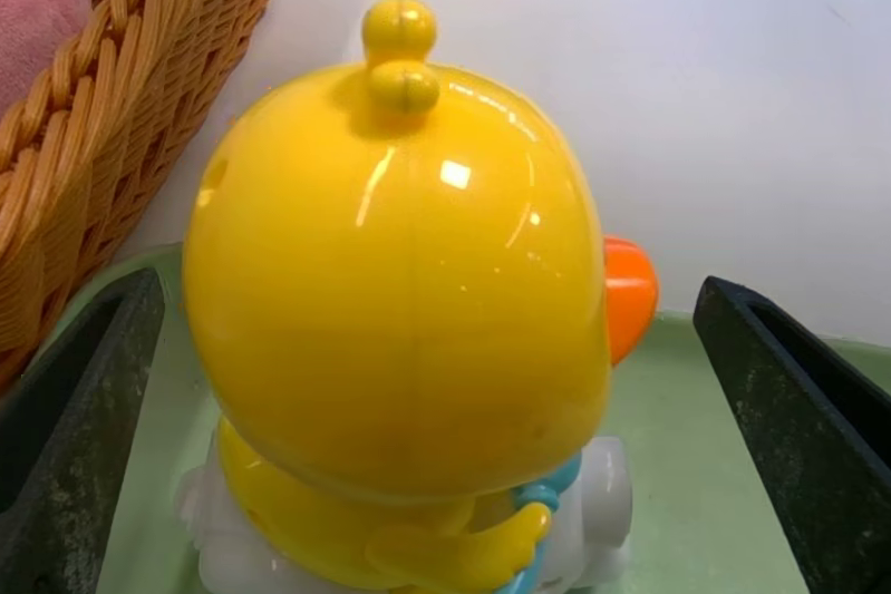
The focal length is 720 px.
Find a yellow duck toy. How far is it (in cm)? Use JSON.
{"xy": [419, 308], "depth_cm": 6.9}
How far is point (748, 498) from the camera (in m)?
0.174
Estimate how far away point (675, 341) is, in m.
0.198
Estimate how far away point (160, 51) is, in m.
0.149
